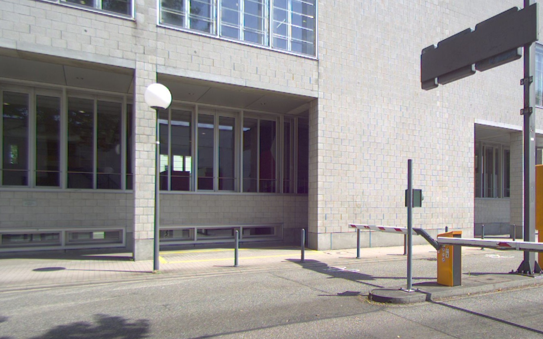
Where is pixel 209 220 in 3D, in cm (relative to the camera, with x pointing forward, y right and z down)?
(1402, -210, 171)

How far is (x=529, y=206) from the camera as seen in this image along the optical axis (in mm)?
7596

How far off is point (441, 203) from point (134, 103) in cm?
1131

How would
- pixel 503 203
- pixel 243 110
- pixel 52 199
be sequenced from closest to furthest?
pixel 52 199
pixel 243 110
pixel 503 203

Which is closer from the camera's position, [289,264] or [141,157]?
[289,264]

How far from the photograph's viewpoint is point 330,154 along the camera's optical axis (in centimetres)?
1313

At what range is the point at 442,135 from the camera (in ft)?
50.1

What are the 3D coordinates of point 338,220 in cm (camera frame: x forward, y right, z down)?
(1308, 224, 162)

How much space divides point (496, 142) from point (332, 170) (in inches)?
506

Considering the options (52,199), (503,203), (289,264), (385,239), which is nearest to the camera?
(289,264)

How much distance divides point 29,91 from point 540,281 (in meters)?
14.0

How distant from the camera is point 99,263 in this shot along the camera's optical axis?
983 cm

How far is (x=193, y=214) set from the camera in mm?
13818

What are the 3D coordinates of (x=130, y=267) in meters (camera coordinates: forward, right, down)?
(9.32, -3.16, 2.14)

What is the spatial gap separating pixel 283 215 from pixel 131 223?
592cm

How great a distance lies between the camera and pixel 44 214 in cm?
1217

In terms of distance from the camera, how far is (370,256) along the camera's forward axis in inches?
430

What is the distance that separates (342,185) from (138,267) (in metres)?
6.88

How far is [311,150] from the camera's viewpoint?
13146mm

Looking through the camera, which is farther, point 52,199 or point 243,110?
point 243,110

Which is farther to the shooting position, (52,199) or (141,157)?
(52,199)

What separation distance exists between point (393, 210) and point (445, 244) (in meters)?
7.68

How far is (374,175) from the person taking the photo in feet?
45.2
